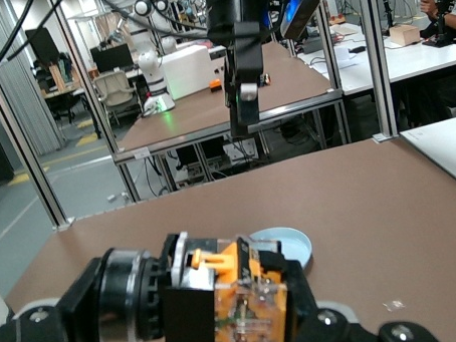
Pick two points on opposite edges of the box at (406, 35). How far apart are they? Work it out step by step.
True span ~ 19.1 cm
Endpoints: (390, 35), (419, 35)
Span in pixels = 419 - 390 = 29 px
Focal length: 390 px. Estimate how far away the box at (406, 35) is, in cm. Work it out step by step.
Depth = focal length * true span / span in pixels = 390 * 19.1 / 29 = 256.9 cm
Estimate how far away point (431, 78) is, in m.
2.05
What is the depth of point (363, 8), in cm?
113.2
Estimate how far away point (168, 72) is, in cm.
266.4
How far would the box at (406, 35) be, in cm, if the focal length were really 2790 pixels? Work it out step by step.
Depth = focal length * true span / span in pixels = 2790 * 19.1 / 29 = 1837.6 cm
